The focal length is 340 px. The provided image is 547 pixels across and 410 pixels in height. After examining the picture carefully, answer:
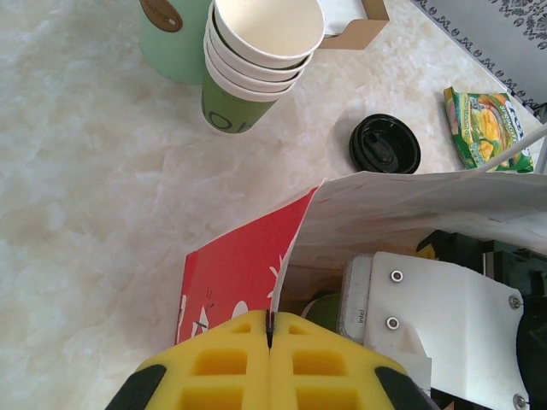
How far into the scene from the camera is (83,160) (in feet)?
1.076

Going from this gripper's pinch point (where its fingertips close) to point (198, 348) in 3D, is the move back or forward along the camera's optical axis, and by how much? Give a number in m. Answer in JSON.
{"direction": "back", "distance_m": 0.022}

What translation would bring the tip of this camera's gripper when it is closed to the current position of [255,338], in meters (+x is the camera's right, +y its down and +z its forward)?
(-0.003, -0.005, -0.018)

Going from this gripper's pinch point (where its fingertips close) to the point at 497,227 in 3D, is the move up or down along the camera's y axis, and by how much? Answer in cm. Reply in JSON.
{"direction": "up", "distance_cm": 2.4}

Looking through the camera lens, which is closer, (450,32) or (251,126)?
(251,126)

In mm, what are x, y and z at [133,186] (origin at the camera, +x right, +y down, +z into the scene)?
(-135, -21, 337)

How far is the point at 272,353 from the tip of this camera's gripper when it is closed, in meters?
0.025

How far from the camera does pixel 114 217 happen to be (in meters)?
0.324

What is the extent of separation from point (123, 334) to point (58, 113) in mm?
225

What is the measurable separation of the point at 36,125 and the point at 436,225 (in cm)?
35.8

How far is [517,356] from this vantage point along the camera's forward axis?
0.460 ft

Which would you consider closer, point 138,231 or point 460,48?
point 138,231

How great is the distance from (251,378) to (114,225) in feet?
0.983

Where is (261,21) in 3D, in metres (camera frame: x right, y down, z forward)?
(-0.005, -0.138, 0.247)

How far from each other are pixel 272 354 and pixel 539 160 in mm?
683

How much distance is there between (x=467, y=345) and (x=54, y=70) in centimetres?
41.3

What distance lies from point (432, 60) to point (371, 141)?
0.755ft

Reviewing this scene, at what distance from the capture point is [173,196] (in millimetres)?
348

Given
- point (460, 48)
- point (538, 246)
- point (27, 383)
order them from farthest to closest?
1. point (460, 48)
2. point (27, 383)
3. point (538, 246)

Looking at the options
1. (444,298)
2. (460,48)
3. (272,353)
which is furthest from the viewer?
(460,48)

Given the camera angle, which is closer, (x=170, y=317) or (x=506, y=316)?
(x=506, y=316)

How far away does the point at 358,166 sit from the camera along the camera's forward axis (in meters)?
0.418

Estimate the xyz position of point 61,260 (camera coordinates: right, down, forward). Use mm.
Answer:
(-186, 48, 300)

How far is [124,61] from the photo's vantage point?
0.367 m

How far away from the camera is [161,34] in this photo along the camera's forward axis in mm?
321

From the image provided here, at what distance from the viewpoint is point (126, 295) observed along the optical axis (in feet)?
1.020

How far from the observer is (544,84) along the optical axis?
61.6 cm
